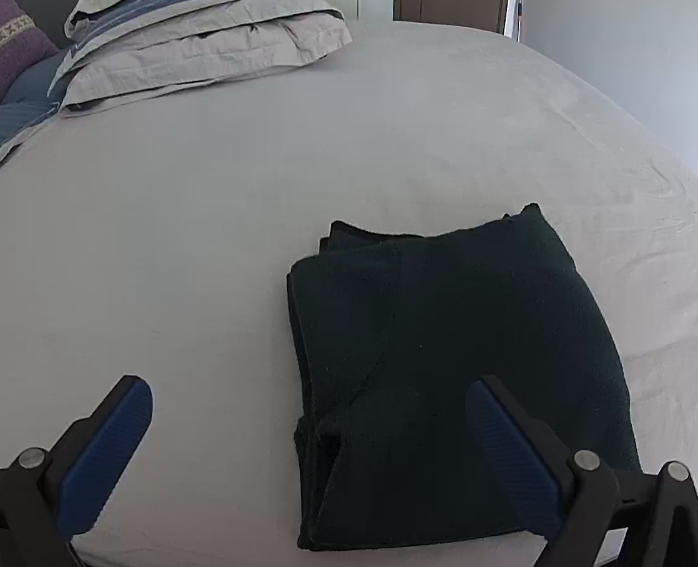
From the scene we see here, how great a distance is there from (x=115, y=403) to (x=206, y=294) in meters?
0.240

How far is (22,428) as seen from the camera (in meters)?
0.206

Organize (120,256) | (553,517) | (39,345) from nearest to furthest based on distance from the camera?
(553,517) → (39,345) → (120,256)

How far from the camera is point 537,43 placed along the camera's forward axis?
7.159 feet

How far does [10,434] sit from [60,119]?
2.619 feet

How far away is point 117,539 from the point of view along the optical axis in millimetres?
170

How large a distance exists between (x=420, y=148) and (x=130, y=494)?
0.518 metres

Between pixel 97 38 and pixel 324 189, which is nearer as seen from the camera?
pixel 324 189

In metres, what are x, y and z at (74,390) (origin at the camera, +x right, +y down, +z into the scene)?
(-0.213, 0.089, 0.239)

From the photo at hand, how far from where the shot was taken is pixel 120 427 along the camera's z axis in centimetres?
8.5

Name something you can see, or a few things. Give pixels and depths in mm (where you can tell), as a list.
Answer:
- bed (195,233): 374 mm
- dark green garment (451,370)

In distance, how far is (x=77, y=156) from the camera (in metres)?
0.515

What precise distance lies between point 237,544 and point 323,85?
2.442 feet

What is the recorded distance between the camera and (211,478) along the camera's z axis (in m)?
0.212

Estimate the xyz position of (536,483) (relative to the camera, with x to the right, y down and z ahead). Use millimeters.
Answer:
(44, 46, 72)

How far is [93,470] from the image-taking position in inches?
2.65

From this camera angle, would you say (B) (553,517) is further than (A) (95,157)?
No

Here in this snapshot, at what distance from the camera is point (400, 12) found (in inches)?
95.08
